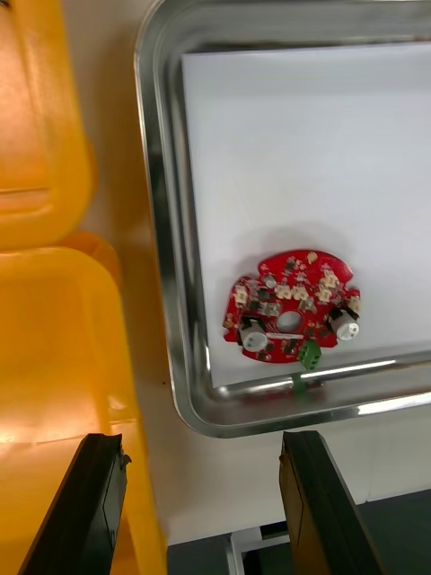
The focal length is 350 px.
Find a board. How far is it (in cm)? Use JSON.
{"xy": [293, 305], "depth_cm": 23.5}
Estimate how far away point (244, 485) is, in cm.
29.9
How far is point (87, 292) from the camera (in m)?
0.155
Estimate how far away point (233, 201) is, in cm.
21.6
